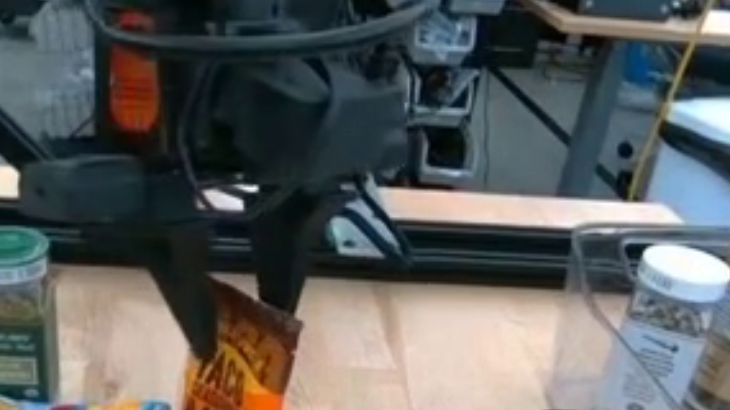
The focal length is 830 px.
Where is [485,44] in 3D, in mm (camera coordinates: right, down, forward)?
(310, -425, 2383)

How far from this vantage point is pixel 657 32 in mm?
2211

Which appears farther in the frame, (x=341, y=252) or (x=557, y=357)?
(x=341, y=252)

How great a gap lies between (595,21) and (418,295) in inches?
68.01

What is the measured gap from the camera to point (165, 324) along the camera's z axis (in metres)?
0.553

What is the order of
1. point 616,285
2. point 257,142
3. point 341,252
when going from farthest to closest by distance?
point 341,252
point 616,285
point 257,142

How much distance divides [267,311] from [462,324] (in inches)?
10.94

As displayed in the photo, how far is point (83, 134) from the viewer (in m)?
2.615

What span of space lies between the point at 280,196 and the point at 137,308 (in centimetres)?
23.4

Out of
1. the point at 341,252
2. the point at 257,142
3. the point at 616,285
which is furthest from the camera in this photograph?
the point at 341,252

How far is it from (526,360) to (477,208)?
22.5cm

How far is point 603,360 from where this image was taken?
0.485m

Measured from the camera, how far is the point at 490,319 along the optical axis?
625mm

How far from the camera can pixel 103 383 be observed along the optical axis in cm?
48.3

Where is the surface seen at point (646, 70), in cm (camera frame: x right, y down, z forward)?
(91.7, -43.5, 301.2)

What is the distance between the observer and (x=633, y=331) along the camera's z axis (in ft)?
1.574

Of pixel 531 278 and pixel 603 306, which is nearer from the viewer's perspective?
pixel 603 306

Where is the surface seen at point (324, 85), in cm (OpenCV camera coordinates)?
(-1.6, -4.3, 30.9)

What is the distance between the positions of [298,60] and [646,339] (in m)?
0.274

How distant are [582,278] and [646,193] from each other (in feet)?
6.486

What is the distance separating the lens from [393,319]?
1.984 ft

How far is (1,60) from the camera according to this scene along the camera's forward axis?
3.242 m

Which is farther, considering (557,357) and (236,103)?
(557,357)
